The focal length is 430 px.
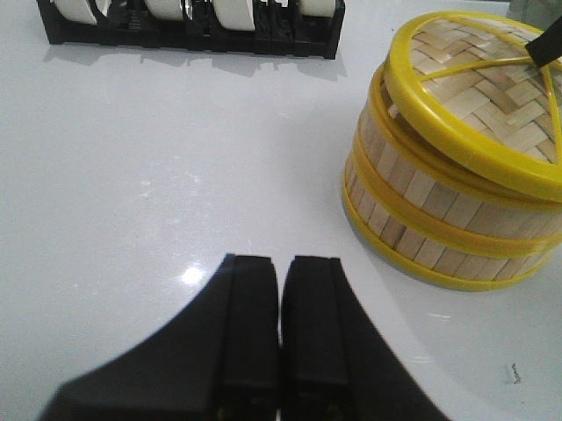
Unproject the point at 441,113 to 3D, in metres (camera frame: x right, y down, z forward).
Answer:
(0.112, -0.054, 0.304)

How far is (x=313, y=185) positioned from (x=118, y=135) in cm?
22.5

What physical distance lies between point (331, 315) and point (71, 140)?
0.458 metres

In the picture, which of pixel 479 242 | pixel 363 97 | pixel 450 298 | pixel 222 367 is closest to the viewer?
pixel 222 367

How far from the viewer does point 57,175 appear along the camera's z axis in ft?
1.424

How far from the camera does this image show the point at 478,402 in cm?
32.9

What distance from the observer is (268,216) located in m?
0.428

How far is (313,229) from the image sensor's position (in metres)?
0.424

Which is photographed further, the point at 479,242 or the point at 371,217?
the point at 371,217

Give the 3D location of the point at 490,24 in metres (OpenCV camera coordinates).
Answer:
(0.192, -0.154, 0.400)

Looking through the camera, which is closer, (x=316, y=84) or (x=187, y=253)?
(x=187, y=253)

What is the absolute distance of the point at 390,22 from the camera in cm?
74.2

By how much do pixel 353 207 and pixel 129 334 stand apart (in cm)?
23.1

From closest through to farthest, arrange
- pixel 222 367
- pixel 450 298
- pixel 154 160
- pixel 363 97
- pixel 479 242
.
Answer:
1. pixel 222 367
2. pixel 479 242
3. pixel 450 298
4. pixel 154 160
5. pixel 363 97

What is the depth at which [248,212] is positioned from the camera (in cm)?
42.9

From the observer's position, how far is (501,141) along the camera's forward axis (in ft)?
1.016

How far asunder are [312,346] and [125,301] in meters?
0.310

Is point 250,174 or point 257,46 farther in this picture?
point 257,46

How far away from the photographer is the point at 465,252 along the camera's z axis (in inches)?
14.05

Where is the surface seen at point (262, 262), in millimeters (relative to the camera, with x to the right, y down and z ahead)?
(-5, 18, 108)

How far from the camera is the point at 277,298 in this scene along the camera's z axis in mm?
95

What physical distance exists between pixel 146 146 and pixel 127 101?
0.285 ft
